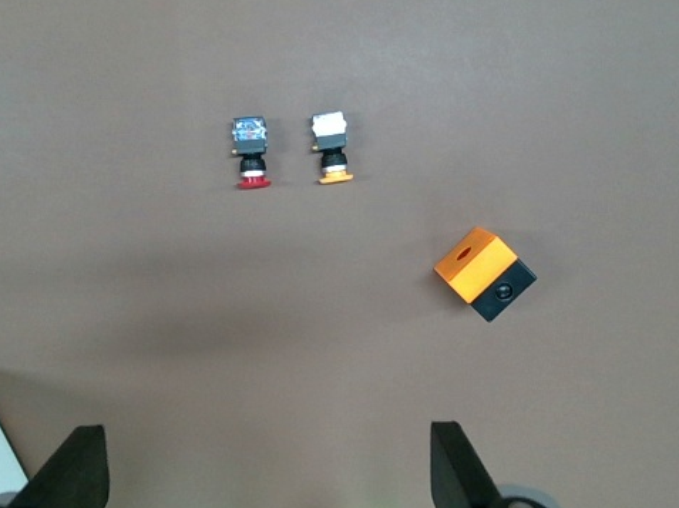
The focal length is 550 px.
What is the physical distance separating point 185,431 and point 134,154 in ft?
1.156

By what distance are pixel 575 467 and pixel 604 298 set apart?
22.6 centimetres

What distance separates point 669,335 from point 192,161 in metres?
0.615

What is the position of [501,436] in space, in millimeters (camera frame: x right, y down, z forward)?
(204, 230, 718)

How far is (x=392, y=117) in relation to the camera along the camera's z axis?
0.630m

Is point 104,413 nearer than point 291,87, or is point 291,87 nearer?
point 291,87

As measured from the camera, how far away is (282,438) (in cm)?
70.5

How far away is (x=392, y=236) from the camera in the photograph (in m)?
0.659

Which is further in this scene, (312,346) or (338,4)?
(312,346)

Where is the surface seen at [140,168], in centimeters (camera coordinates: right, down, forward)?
(-23.3, -10.0, 62.7)

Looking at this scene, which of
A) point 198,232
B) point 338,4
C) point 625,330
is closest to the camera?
point 338,4

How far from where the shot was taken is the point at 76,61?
59.8 cm

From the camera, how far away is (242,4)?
595 mm

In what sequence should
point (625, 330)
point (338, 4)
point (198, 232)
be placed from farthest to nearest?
1. point (625, 330)
2. point (198, 232)
3. point (338, 4)

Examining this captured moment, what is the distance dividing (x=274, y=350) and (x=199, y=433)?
0.480 ft

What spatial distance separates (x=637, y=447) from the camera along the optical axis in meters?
0.730

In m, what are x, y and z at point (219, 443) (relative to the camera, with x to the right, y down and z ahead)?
(-0.153, 0.241, 0.702)

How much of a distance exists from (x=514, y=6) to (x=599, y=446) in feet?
1.803

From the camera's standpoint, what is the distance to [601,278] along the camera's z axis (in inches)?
26.83

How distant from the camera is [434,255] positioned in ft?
2.184

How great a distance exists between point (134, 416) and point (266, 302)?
0.743 feet

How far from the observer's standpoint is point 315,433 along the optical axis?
2.314ft

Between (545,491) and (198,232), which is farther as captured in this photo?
(545,491)
